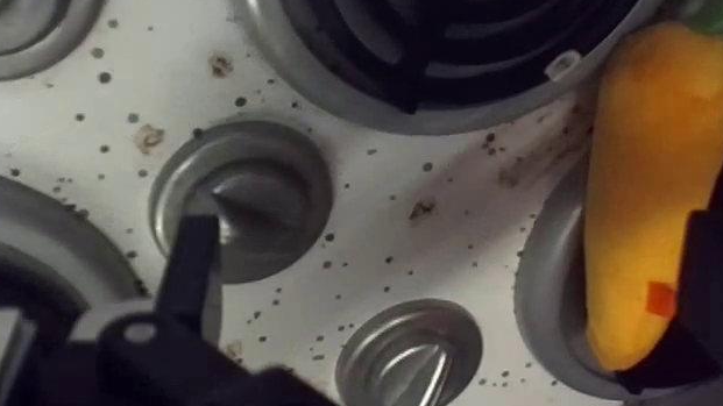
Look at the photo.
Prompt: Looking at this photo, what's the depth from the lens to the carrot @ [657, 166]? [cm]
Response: Roughly 23.7 cm.

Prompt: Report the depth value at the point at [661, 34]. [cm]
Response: 23.0 cm from the camera.

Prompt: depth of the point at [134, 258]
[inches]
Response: I'd estimate 9.7 in.

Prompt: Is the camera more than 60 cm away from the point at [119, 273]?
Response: nope

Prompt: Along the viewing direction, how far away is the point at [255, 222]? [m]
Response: Roughly 0.237 m from the viewpoint.

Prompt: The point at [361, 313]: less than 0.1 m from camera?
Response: nope

